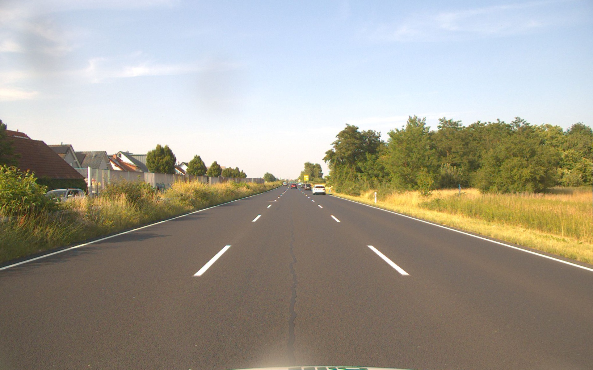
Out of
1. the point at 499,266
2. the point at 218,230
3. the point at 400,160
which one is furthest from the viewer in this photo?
the point at 400,160

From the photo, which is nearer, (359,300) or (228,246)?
(359,300)

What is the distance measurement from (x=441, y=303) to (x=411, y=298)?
1.37ft

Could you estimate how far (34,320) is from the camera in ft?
18.5

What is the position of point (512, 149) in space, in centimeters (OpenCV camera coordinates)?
(2255, -330, 5330)

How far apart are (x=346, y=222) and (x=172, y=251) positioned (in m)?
9.66

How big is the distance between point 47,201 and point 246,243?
508cm

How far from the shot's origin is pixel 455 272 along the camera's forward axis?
8.67 metres

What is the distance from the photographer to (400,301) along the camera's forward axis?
6.55 meters

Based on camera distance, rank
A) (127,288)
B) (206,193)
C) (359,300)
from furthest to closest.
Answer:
(206,193) > (127,288) > (359,300)

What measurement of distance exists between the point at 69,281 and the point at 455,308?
5.74 m

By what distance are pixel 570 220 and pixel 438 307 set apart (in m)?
16.1

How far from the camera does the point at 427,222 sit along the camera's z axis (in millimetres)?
20482

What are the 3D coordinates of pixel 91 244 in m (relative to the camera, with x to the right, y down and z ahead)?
(-5.11, 1.47, 12.18)

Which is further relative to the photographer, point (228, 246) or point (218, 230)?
point (218, 230)

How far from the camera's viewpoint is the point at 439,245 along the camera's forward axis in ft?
41.7

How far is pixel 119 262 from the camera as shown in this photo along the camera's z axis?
32.1ft

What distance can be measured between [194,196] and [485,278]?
24.4 metres

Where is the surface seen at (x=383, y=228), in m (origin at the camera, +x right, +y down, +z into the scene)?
(2.86, 1.56, 17.45)

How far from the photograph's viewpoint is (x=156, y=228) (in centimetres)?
1692

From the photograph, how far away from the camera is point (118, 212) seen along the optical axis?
16386 mm

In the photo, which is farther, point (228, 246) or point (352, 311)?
point (228, 246)

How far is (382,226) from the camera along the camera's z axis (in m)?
18.0
